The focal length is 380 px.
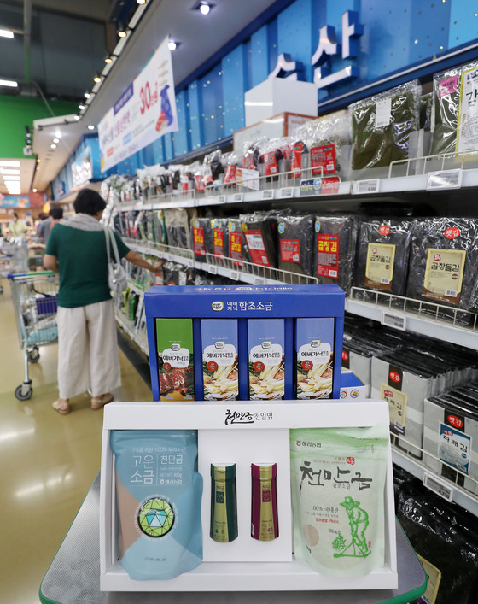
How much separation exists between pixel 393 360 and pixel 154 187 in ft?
9.87

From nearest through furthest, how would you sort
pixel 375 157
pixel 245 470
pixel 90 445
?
pixel 245 470, pixel 375 157, pixel 90 445

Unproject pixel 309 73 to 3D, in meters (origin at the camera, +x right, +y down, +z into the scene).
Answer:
(0.53, -1.71, 2.87)

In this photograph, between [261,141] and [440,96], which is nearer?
[440,96]

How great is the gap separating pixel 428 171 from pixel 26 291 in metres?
3.27

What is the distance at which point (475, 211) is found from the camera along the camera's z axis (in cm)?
163

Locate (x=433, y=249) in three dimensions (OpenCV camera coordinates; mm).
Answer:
(615, -168, 1207)

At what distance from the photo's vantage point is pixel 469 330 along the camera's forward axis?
109 cm

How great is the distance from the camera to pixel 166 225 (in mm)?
3420

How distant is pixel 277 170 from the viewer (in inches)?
74.6

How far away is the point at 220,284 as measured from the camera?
9.25ft

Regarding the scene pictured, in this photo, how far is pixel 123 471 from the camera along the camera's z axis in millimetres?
751

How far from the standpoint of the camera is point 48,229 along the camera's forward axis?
8.73m

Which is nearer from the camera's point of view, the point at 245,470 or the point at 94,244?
the point at 245,470

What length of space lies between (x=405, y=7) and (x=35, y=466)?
3.60 m

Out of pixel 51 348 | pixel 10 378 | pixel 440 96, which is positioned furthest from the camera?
pixel 51 348

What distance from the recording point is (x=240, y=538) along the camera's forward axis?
30.2 inches

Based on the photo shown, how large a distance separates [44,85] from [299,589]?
45.1ft

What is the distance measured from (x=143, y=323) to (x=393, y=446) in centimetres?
309

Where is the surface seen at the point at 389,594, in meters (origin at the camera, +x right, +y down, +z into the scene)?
(0.29, 0.57, 0.74)

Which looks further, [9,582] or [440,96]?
[9,582]

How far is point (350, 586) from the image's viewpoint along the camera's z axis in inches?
28.7

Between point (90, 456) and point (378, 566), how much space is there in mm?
2387
